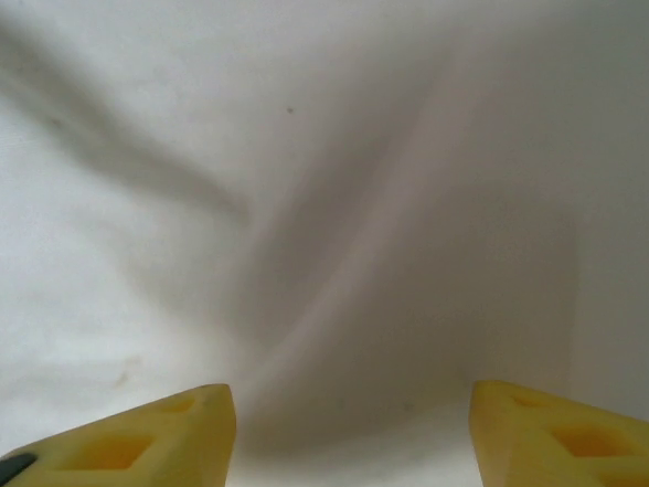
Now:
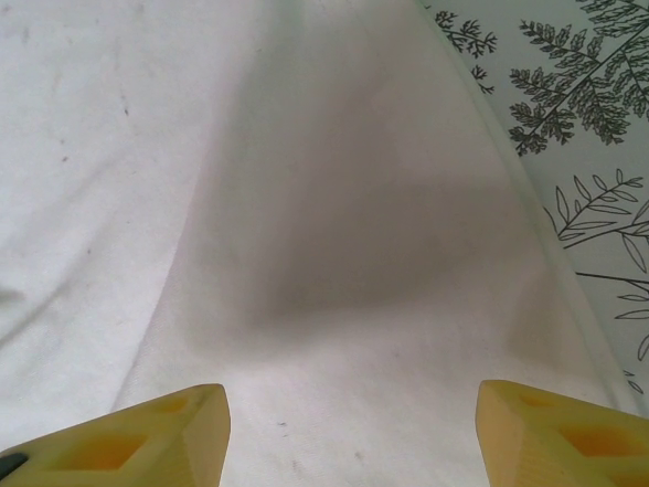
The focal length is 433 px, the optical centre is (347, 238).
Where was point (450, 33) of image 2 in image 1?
out of view
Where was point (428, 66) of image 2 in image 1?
out of view
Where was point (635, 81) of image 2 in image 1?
out of view
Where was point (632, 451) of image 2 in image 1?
on the gripper
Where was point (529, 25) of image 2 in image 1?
out of view
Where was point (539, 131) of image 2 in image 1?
out of view
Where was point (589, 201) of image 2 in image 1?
out of view
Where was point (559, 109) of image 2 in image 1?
out of view
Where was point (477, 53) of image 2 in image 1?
out of view
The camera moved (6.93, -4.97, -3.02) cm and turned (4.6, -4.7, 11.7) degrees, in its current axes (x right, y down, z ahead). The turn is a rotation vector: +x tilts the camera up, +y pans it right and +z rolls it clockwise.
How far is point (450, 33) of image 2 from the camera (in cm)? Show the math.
In image 1: out of view, so can't triangulate
Depth by eye ≈ 11.1 cm
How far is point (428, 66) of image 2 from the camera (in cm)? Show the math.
In image 1: out of view, so can't triangulate
Depth by eye ≈ 11.3 cm
